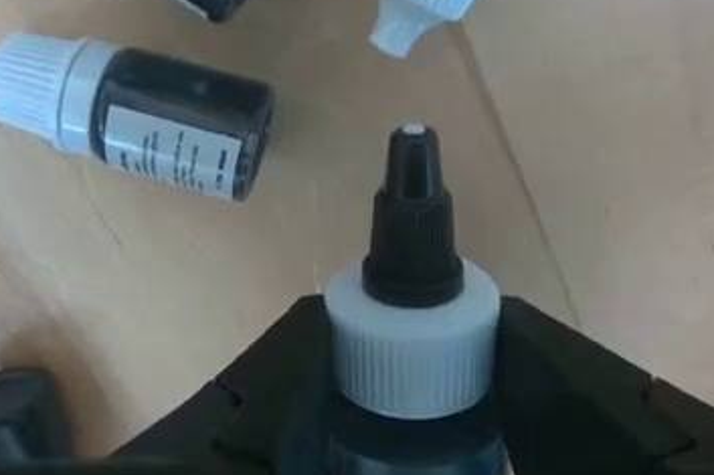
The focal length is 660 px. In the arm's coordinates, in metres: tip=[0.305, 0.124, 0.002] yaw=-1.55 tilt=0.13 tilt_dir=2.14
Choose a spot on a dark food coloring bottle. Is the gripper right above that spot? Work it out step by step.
Dark food coloring bottle: pixel (415, 443)
Going straight down, the gripper lands at: (411, 320)
Gap right in the image ≈ 0.002 m
Gap up in the image ≈ -0.008 m
Image right, in the arm's axes = (cos(yaw), sin(yaw)) = (cos(-1.55), sin(-1.55)) = (0.021, -1.000)
Image up, in the arm's axes = (-sin(yaw), cos(yaw)) = (1.000, 0.021)
Move = gap right × image right + gap up × image up = 0.002 × (0.021, -1.000) + (-0.008) × (1.000, 0.021) = (-0.008, -0.002) m
Goal = tip + move = (0.305, 0.124) + (-0.008, -0.002) = (0.297, 0.122) m
Length of the move = √((-0.008)² + (-0.002)²) = 0.008 m
Lined up (within 0.02 m)? 0.008 < 0.02, so yes
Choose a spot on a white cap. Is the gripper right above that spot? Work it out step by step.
White cap: pixel (37, 75)
Going straight down, the gripper lands at: (411, 320)
Gap right in the image ≈ -0.055 m
Gap up in the image ≈ 0.040 m
Image right, in the arm's axes = (cos(yaw), sin(yaw)) = (cos(-1.55), sin(-1.55)) = (0.021, -1.000)
Image up, in the arm's axes = (-sin(yaw), cos(yaw)) = (1.000, 0.021)
Move = gap right × image right + gap up × image up = -0.055 × (0.021, -1.000) + 0.040 × (1.000, 0.021) = (0.039, 0.056) m
Goal = tip + move = (0.305, 0.124) + (0.039, 0.056) = (0.344, 0.180) m
Length of the move = √(0.039² + 0.056²) = 0.068 m
Lined up (within 0.02 m)? 0.068 ≥ 0.02, so no
